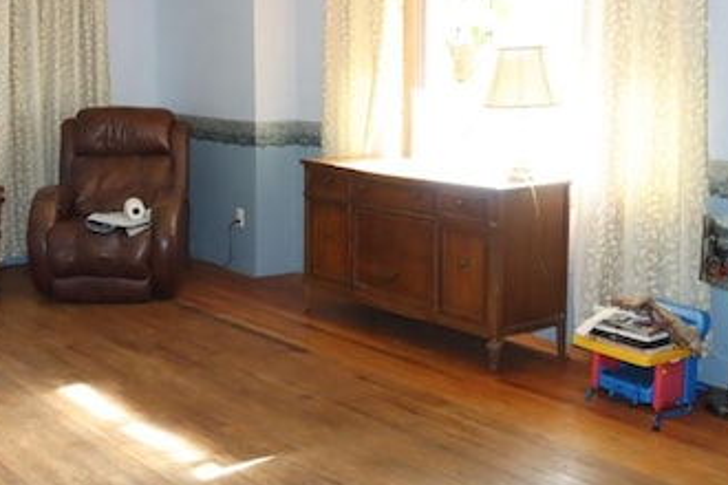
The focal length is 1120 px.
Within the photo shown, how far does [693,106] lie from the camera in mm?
4347

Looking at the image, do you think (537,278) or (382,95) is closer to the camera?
(537,278)

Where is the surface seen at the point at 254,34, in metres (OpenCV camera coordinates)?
(-0.63, -1.21, 6.40)

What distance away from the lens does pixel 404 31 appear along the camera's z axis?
5816mm

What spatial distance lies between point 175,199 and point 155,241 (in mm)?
277

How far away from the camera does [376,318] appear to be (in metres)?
5.62

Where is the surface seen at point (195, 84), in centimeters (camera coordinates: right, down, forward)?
(-107, -100, 700)

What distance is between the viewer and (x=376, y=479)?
3622 mm

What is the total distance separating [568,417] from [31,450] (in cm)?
193

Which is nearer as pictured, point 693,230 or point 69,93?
point 693,230

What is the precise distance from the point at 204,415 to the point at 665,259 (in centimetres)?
191

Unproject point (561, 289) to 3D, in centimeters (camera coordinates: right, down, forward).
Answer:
(86, 20, 495)

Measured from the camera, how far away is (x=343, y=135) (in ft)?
19.8

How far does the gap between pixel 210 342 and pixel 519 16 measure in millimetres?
2092

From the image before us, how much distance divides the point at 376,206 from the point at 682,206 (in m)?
1.43

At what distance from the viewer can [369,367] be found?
15.8ft

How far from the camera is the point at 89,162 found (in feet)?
20.8

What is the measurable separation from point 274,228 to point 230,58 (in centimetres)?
106

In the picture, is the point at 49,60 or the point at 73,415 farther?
the point at 49,60

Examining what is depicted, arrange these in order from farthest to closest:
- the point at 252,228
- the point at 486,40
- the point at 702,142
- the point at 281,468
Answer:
1. the point at 252,228
2. the point at 486,40
3. the point at 702,142
4. the point at 281,468

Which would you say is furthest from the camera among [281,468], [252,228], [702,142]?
[252,228]

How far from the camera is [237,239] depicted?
6.78 meters

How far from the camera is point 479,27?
210 inches
